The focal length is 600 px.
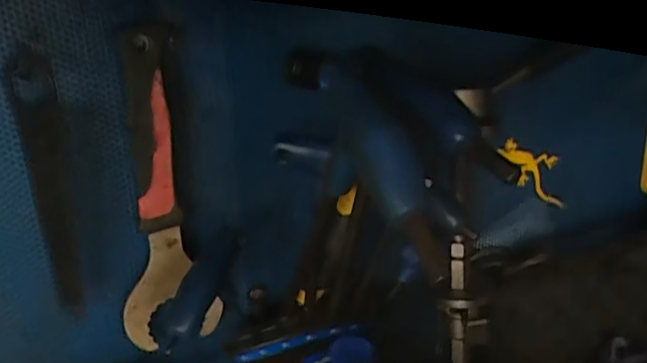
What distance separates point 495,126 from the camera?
53.0 centimetres

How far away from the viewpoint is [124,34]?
0.394 m

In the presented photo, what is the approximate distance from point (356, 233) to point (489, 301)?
159mm

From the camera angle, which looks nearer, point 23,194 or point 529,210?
point 23,194

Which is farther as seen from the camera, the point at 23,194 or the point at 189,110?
the point at 189,110

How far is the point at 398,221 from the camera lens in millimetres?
436

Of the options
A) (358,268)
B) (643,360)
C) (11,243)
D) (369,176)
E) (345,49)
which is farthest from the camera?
(643,360)

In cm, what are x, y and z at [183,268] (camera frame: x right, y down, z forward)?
(-11.0, 6.8, 46.8)

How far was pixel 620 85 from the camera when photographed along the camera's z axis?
643mm

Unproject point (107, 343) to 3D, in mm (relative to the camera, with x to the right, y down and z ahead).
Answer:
(-166, 124, 458)

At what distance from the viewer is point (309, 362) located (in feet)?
1.692

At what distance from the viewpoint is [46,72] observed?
395 millimetres

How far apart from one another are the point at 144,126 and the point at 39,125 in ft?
0.221

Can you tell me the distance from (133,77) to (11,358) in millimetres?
232

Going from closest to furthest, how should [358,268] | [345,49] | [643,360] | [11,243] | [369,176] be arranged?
1. [345,49]
2. [369,176]
3. [11,243]
4. [358,268]
5. [643,360]

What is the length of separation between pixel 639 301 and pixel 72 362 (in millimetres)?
562

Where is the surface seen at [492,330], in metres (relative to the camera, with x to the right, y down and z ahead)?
(0.154, 0.135, 0.543)

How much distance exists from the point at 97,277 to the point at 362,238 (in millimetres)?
204

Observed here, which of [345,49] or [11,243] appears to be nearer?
[345,49]

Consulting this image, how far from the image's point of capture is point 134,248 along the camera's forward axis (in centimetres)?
44.8

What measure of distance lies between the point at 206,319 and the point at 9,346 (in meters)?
0.146

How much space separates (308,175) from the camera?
1.298 feet

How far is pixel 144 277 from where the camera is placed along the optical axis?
17.89 inches
